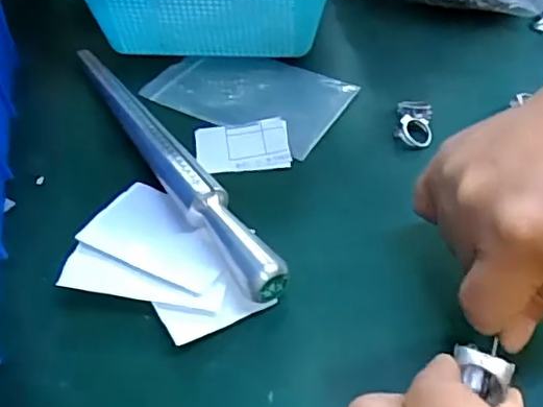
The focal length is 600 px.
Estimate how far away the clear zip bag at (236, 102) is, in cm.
40.0
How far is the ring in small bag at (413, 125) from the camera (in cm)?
37.6
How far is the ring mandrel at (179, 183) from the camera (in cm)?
34.3
